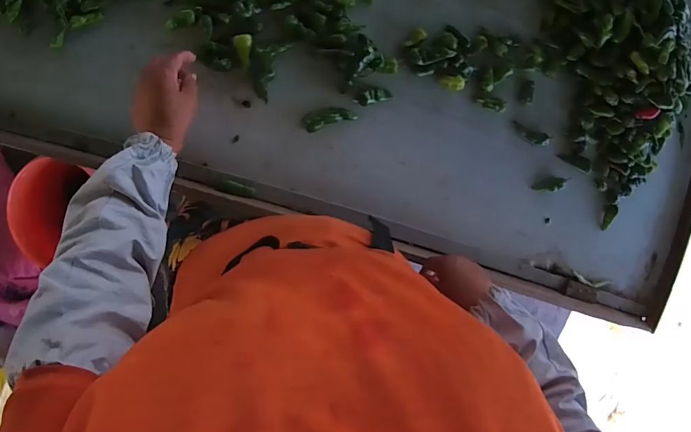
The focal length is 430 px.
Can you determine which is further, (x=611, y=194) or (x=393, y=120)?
(x=611, y=194)

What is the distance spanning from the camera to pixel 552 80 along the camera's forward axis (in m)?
0.636

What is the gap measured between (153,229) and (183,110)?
0.163 m

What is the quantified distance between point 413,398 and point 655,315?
3.081 ft

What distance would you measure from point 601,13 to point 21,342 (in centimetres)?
87.8

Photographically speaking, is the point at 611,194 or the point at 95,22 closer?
the point at 95,22

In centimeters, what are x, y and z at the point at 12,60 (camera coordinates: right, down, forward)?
(-49.3, -25.0, 46.9)

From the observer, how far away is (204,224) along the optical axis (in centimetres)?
58.7

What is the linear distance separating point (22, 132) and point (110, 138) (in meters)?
0.159

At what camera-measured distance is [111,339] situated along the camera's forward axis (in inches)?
11.16

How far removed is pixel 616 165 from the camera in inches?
26.71

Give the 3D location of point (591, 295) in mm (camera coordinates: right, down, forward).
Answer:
(499, 148, 736)

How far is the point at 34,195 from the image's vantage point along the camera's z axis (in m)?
0.844

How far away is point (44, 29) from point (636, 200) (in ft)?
3.582

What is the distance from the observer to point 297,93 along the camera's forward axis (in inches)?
21.90

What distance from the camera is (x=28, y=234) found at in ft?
2.778

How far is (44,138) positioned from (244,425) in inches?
22.47

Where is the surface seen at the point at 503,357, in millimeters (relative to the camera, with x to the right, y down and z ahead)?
(105, 89, 251)

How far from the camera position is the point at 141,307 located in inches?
13.35

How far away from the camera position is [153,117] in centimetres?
44.1
